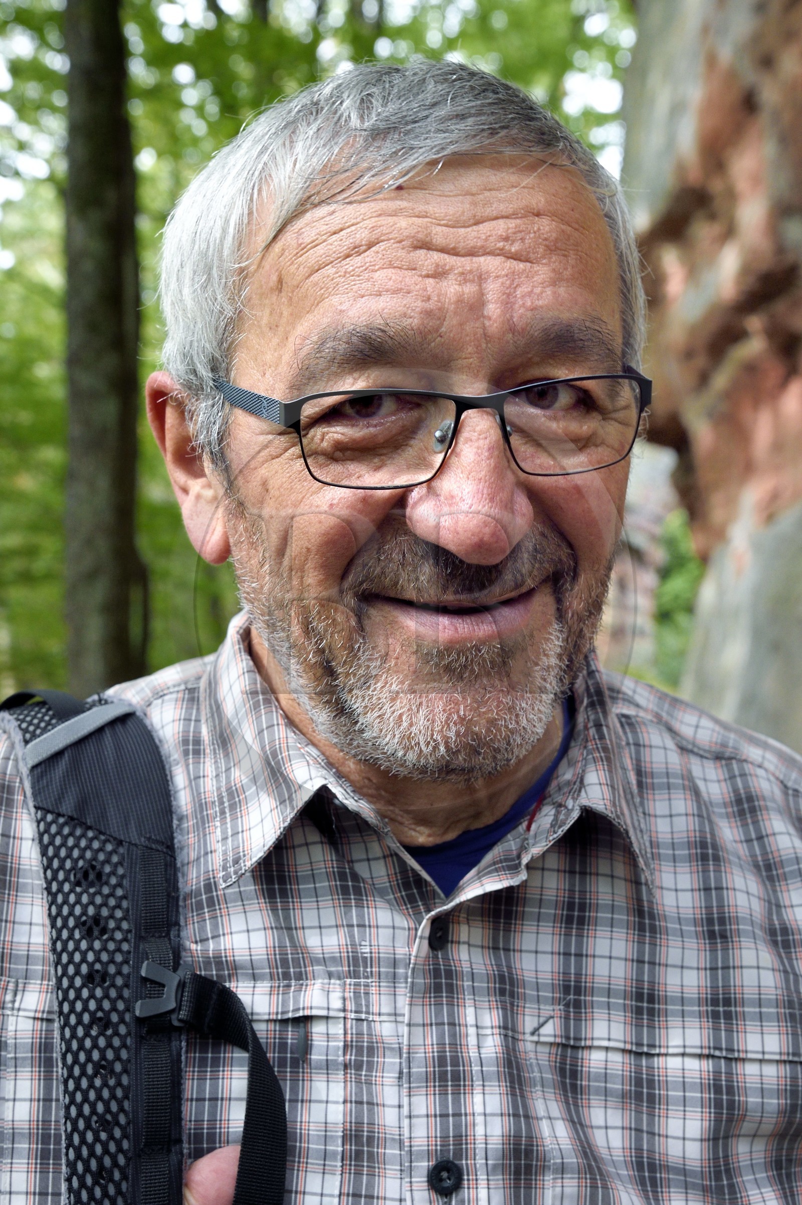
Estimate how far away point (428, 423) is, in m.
0.608
